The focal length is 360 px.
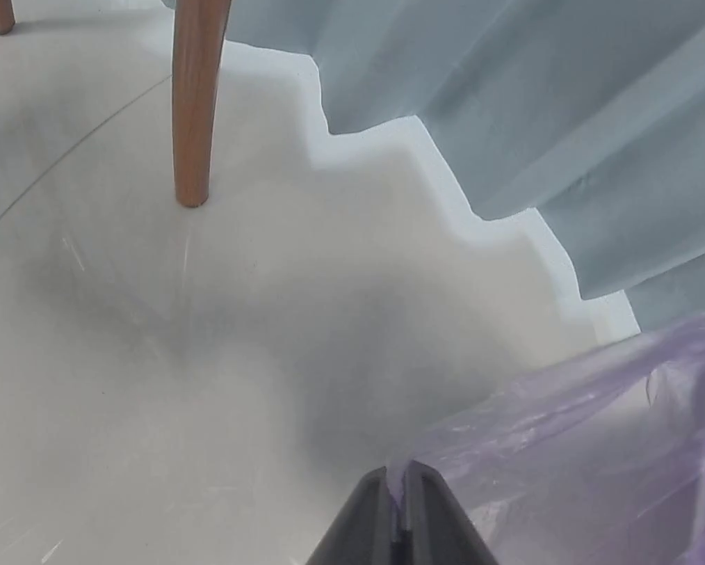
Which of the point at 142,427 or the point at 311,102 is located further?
the point at 311,102

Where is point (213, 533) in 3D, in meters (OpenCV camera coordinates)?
(-0.097, 0.166, 0.205)

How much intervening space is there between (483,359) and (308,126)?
31.2cm

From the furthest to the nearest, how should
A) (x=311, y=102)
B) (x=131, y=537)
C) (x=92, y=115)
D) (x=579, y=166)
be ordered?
(x=311, y=102) > (x=579, y=166) > (x=92, y=115) > (x=131, y=537)

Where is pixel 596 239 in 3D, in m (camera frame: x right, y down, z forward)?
(0.316, -0.057, 0.404)

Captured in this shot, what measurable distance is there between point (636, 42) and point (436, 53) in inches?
7.25

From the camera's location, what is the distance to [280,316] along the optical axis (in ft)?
0.939

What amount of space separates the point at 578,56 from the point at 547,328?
0.314m

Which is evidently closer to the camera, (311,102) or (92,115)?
(92,115)

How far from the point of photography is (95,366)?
0.218 meters

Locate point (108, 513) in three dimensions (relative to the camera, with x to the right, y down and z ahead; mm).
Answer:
(-160, 146, 185)

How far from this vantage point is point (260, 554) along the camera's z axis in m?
0.209

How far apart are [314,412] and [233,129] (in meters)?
0.274

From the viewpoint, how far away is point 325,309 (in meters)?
0.304

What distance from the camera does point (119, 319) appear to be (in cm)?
23.6

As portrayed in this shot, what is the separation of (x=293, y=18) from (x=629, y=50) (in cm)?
33.5

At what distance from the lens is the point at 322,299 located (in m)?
0.306

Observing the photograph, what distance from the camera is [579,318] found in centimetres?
45.2

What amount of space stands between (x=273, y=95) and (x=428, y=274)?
26.3cm

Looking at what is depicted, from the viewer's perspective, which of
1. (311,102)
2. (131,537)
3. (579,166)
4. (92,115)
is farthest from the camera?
(311,102)

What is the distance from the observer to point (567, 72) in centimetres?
26.6

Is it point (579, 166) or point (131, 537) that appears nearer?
point (131, 537)

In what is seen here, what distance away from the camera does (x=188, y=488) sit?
21.2 centimetres
